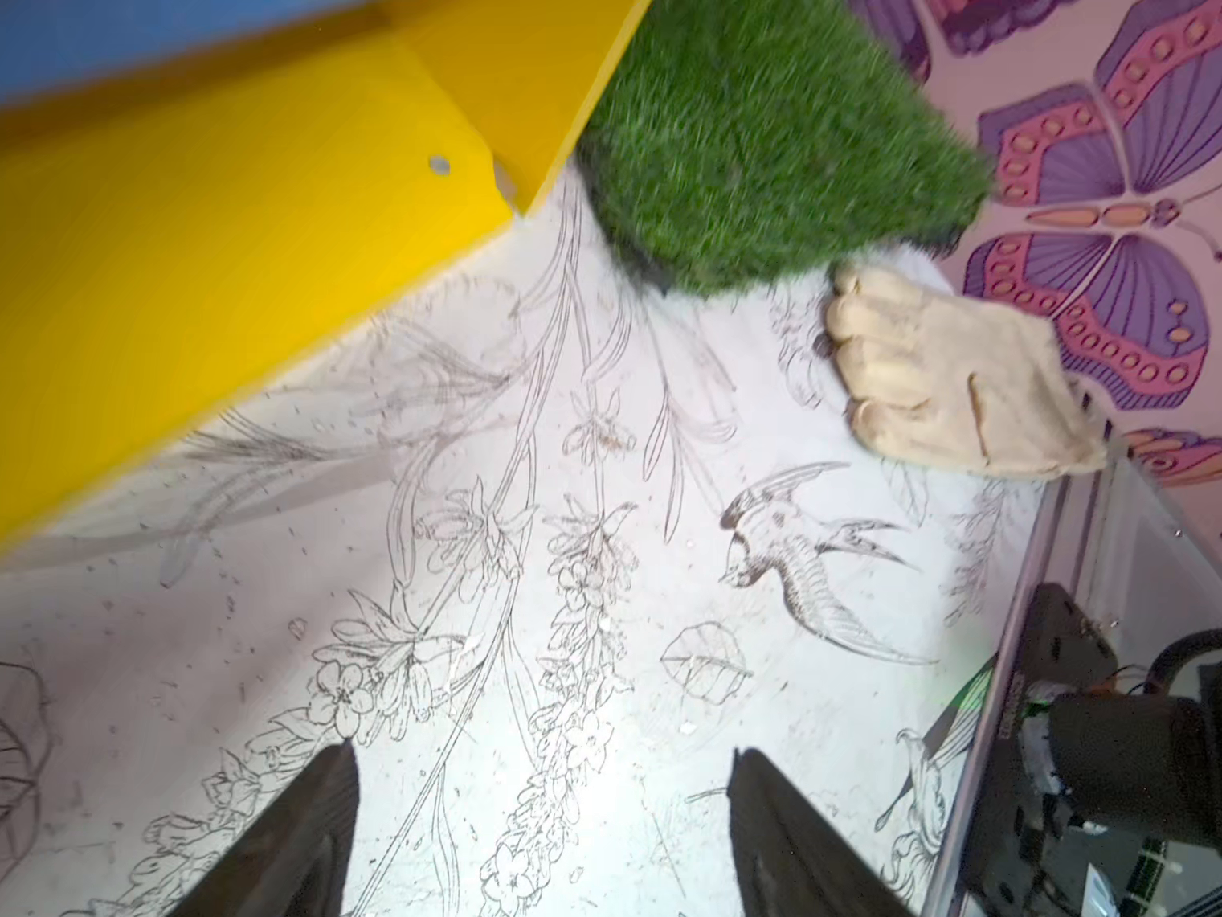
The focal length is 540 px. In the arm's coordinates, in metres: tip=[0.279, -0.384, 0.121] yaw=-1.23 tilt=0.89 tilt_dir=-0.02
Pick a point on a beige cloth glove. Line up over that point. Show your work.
Beige cloth glove: at (949, 366)
Where the gripper would land: (423, 731)
Gap right in the image ≈ 0.349 m
Gap up in the image ≈ 0.208 m
Image right, in the arm's axes = (cos(yaw), sin(yaw)) = (cos(-1.23), sin(-1.23)) = (0.334, -0.942)
Image up, in the arm's axes = (-sin(yaw), cos(yaw)) = (0.942, 0.334)
Move = gap right × image right + gap up × image up = 0.349 × (0.334, -0.942) + 0.208 × (0.942, 0.334) = (0.313, -0.259) m
Target = tip + move = (0.279, -0.384) + (0.313, -0.259) = (0.592, -0.643) m
Distance to move = √(0.313² + (-0.259)²) = 0.406 m
Lined up before moving (within 0.02 m)? 0.406 ≥ 0.02, so no
